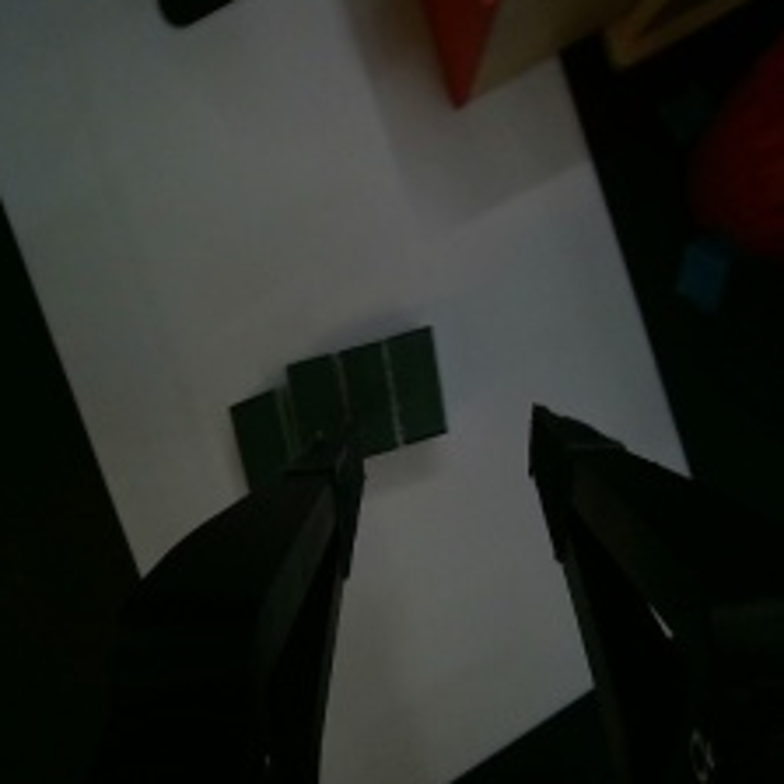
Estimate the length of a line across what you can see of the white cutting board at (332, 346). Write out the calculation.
Actual size ≈ 27.9 cm
Opposite edges: (92, 436), (614, 241)
Apparent size = √((614 - 92)² + (436 - 241)²) = 557 px
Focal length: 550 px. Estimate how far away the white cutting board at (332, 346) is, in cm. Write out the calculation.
Depth = focal length · actual size / apparent size = 550 · 27.9 / 557 = 27.5 cm
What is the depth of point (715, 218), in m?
0.281
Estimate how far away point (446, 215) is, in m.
0.284
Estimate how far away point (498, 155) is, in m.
0.285
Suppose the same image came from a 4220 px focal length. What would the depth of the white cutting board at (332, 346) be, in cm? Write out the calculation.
Depth = focal length · actual size / apparent size = 4220 · 27.9 / 557 = 211.4 cm
